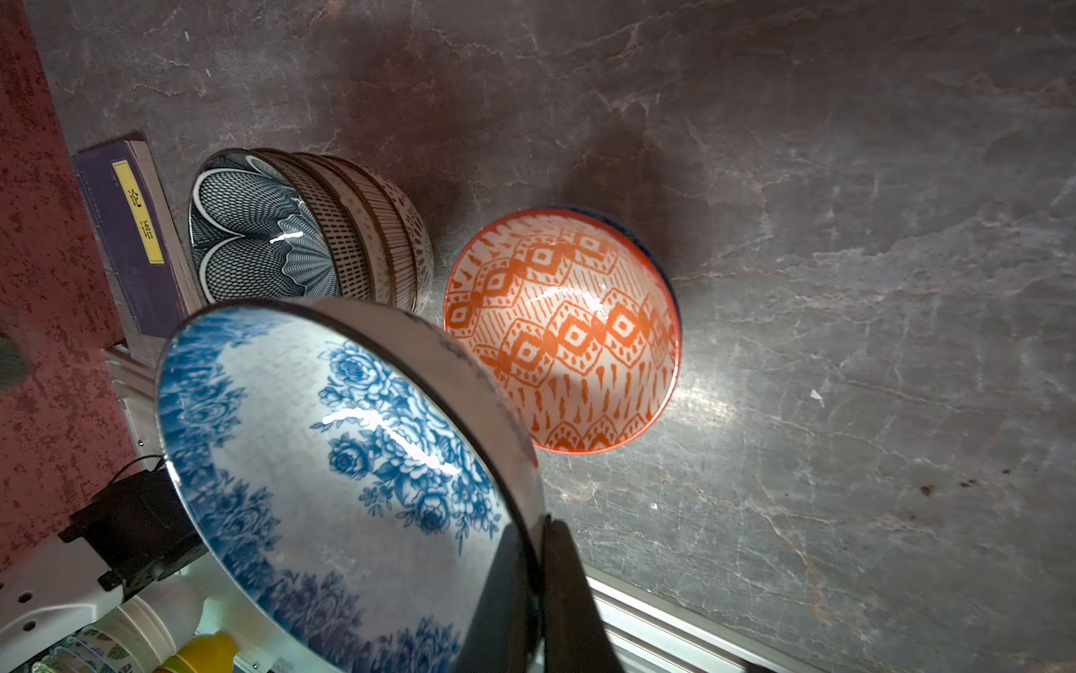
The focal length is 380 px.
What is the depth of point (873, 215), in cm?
18.0
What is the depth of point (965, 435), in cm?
19.2
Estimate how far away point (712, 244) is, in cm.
20.9
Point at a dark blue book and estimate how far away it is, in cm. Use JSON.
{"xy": [134, 234], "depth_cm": 39.0}
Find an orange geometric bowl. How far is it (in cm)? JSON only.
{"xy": [565, 333], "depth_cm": 23.1}
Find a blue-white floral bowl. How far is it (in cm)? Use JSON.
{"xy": [326, 465], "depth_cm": 13.9}
